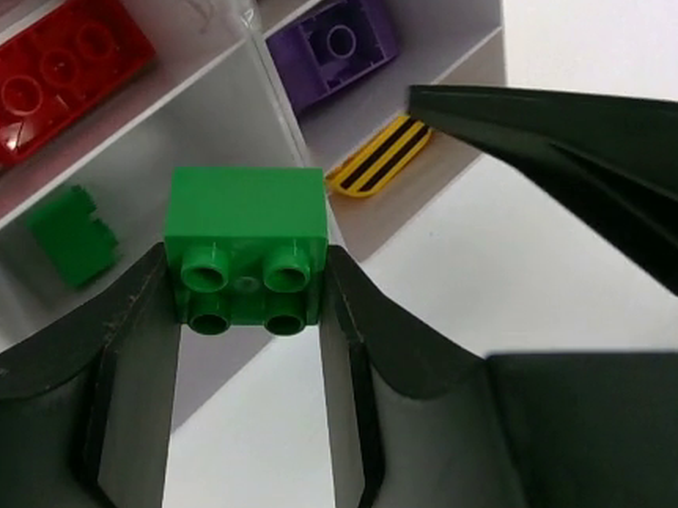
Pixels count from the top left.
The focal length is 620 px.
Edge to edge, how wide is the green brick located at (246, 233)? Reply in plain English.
Around 3.0cm across.

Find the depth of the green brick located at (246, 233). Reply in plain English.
11.6cm, roughly.

